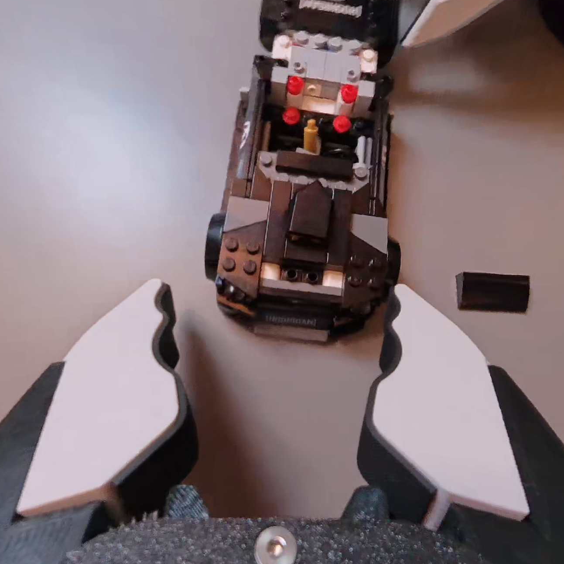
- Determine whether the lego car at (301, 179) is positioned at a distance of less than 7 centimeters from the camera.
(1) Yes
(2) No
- 2
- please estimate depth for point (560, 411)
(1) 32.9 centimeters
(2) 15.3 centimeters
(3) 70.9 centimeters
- 2
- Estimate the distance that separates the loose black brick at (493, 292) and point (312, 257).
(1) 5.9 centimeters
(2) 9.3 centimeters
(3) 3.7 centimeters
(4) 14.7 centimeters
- 2
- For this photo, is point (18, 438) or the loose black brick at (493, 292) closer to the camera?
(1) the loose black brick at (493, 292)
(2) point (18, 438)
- 2
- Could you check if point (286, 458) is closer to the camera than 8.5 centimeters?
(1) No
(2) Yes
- 1
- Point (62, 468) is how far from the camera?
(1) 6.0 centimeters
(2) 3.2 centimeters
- 1
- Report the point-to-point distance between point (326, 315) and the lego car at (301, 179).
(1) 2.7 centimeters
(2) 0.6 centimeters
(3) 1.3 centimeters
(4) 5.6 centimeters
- 4
